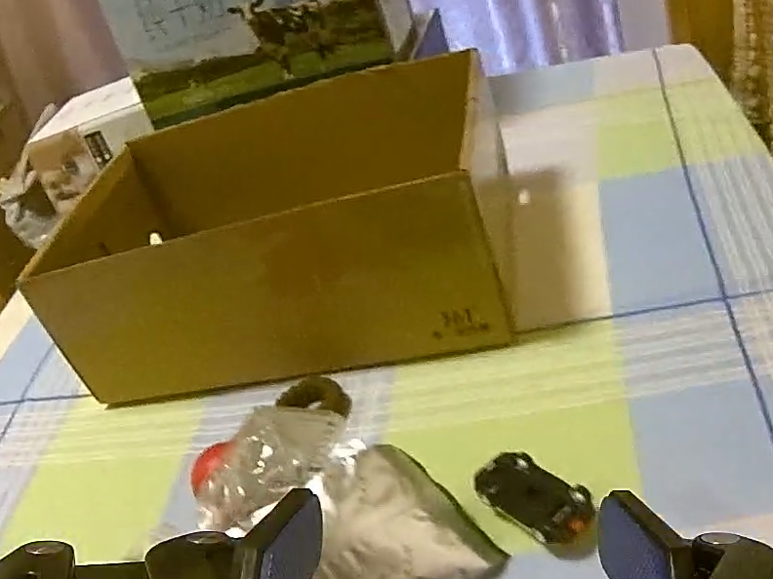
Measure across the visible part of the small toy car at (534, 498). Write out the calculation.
True size ≈ 3.0 cm
Opposite edges: (518, 523), (551, 474)
Size in pixels = √((551 − 518)² + (523 − 474)²) = 59 px
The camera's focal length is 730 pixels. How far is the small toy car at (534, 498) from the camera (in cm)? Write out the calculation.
Distance = focal length × true size / size in pixels = 730 × 3.0 / 59 = 37.1 cm
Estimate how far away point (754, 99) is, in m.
0.79
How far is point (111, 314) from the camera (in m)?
0.47
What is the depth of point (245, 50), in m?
0.64
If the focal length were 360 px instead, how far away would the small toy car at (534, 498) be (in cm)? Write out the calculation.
Distance = focal length × true size / size in pixels = 360 × 3.0 / 59 = 18.3 cm
